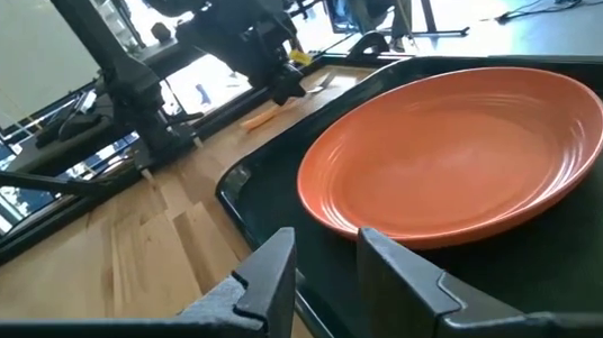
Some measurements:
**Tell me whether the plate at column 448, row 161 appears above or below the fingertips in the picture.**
Above.

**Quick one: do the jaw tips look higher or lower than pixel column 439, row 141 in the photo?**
Lower.

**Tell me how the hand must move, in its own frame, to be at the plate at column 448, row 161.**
Right 135 mm; down 49 mm; forward 235 mm.

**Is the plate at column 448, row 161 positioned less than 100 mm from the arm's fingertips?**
No.

